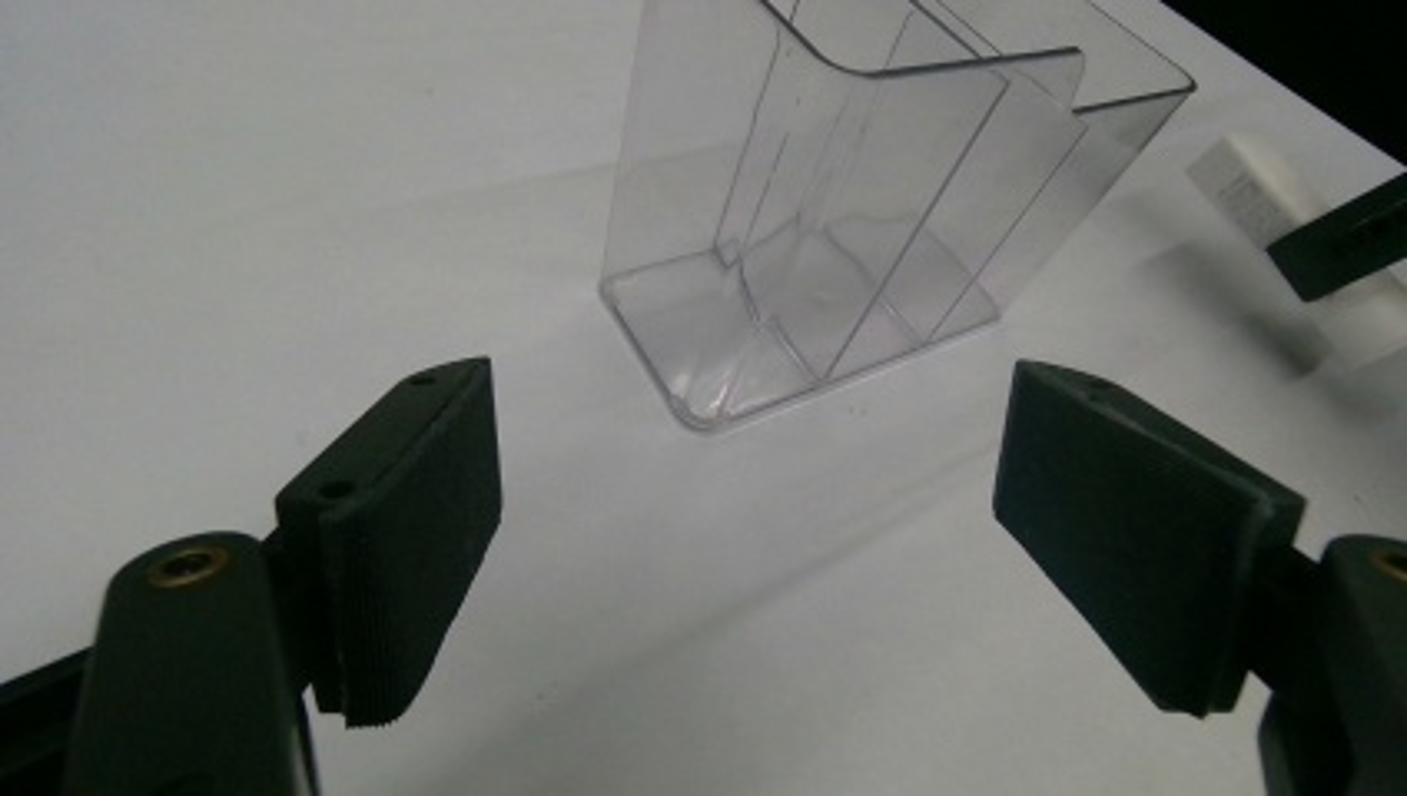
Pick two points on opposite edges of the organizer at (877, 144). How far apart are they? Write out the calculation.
Physical size ≈ 13.1 cm
Edges: (612, 215), (1086, 215)
Apparent size = 1086 − 612 = 474 px
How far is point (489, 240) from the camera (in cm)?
21.1
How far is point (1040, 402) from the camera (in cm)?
9.6
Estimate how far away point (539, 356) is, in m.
0.192
